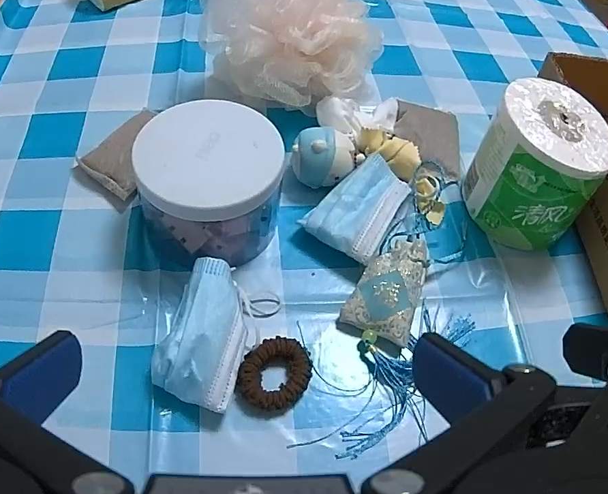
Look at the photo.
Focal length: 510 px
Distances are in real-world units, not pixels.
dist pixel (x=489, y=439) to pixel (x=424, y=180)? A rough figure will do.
0.34 metres

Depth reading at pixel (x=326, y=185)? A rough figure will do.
0.38 metres

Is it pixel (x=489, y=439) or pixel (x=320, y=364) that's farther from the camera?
pixel (x=320, y=364)

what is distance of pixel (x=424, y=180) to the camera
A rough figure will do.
0.40 metres

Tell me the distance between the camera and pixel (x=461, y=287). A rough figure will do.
0.36 metres

